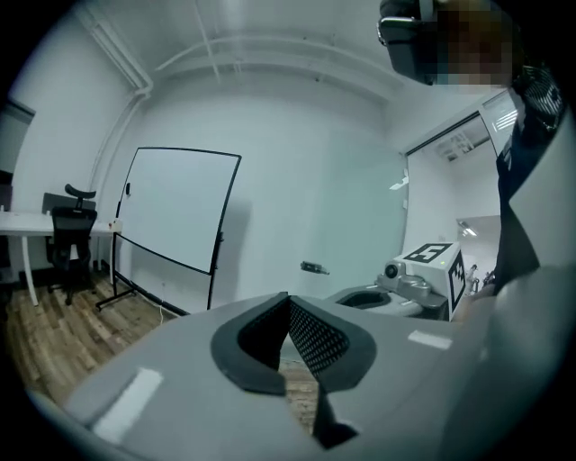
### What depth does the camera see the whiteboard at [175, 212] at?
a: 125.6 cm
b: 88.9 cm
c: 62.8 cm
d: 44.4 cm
b

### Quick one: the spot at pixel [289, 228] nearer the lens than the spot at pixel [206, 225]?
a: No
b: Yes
a

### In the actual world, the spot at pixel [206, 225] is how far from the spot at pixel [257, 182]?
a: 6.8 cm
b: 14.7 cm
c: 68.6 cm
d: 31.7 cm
c

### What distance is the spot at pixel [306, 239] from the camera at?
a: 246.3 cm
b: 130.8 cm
b

